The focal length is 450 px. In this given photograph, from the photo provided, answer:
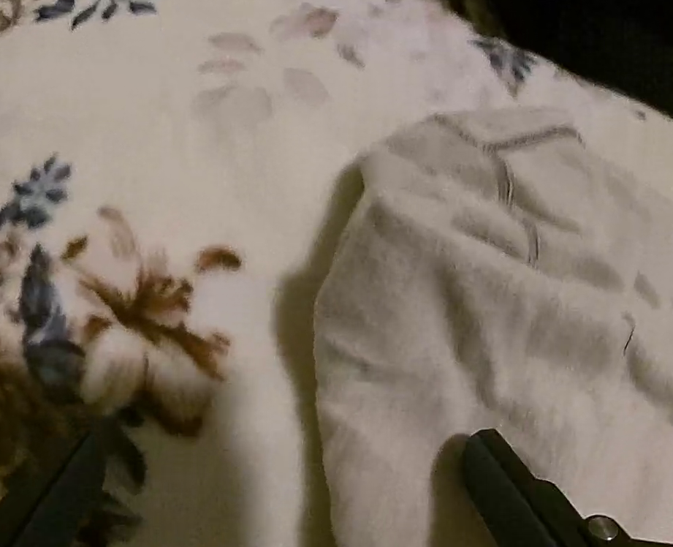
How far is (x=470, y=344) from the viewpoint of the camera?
0.120 m

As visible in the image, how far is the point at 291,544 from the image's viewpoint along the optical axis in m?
0.109

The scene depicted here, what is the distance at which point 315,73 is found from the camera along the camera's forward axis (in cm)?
17.0

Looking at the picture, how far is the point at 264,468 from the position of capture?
116 millimetres

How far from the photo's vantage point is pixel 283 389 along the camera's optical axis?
12.4 cm

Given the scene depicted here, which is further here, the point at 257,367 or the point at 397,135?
the point at 397,135

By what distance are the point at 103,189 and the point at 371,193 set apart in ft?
0.307

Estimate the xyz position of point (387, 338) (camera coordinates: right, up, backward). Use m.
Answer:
(0.014, -0.017, -0.120)

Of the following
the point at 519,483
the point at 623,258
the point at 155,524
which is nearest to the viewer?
the point at 519,483

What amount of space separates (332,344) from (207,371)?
0.122 ft

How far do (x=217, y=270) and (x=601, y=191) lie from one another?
0.491 ft

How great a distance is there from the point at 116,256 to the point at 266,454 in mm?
79

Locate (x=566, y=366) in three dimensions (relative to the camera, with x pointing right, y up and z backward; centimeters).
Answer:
(7.1, -2.7, -12.3)

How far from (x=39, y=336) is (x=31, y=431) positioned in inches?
1.26

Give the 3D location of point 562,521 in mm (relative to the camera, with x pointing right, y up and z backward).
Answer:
(45, -46, -68)

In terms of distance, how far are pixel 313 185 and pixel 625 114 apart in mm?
171

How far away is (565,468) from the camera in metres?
0.110

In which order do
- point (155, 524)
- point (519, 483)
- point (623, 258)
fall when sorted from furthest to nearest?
1. point (623, 258)
2. point (155, 524)
3. point (519, 483)

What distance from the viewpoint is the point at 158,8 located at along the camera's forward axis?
183 millimetres

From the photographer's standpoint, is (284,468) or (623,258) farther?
(623,258)

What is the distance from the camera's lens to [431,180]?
5.56 inches

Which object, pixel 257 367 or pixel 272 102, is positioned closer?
pixel 257 367

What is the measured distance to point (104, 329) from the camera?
125 mm
